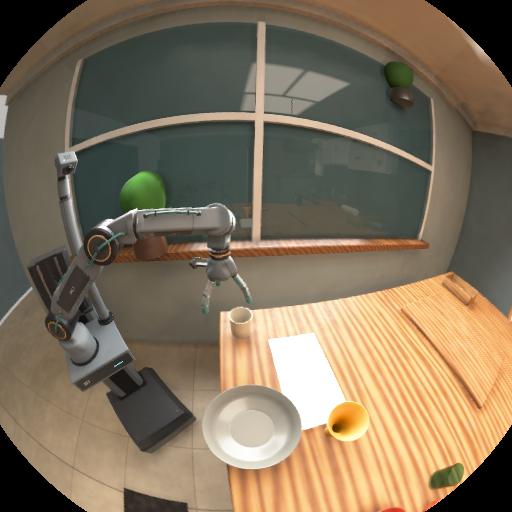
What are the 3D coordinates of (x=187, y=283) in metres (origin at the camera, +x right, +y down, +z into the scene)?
(-0.499, 0.200, 1.276)

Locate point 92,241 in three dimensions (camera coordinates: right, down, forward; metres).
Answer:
(-0.383, -0.034, 0.313)

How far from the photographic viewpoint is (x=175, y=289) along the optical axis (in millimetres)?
1284

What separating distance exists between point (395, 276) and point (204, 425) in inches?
83.72

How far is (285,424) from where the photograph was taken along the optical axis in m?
0.333

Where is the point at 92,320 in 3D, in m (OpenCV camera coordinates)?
(-0.769, 0.303, 0.590)

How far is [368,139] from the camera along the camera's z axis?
3.081 ft

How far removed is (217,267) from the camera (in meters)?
0.494

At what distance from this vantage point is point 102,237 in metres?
0.323

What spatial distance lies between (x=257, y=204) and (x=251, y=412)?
1002mm

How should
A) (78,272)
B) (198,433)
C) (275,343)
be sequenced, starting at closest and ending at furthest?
(78,272) < (275,343) < (198,433)

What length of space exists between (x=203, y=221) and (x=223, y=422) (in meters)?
0.525

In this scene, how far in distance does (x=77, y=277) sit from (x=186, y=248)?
73.2 cm

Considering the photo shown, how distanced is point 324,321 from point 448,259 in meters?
2.972

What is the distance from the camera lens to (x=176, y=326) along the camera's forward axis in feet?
4.765

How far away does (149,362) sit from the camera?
1.303m

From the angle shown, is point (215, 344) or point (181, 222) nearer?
point (181, 222)

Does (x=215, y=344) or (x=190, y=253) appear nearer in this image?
(x=190, y=253)

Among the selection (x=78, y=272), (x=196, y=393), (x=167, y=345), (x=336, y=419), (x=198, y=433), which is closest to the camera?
(x=336, y=419)

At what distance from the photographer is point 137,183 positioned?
2.315 feet

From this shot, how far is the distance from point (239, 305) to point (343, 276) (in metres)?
0.914

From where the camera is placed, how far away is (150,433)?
1.956 feet

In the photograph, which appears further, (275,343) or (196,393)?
(196,393)
